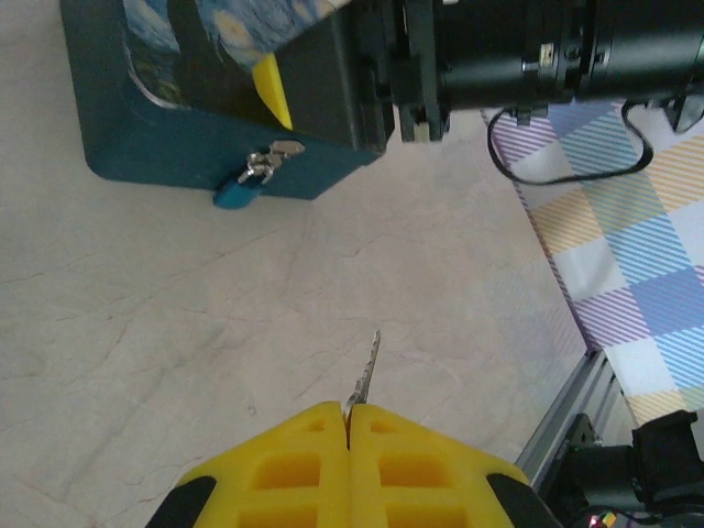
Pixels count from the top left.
What's the z-distance of point (165, 95) from the camera? Tell me briefly.

Relative to the camera, point (165, 95) sits at a depth of 0.186 m.

What's the z-distance of point (35, 409) from the camera? Tell me briefly.

Relative to the camera, point (35, 409) sits at a depth of 0.176 m.

What's the z-distance of point (176, 128) from the camera? Tell me briefly.

Relative to the camera, point (176, 128) sits at a depth of 0.201 m.

What's the z-distance of point (235, 113) from the camera? Tell me briefly.

Relative to the camera, point (235, 113) sits at a depth of 0.209 m.

What's the z-distance of point (165, 442) from the camera? Tell me briefly.

Relative to the camera, point (165, 442) sits at a depth of 0.205 m.

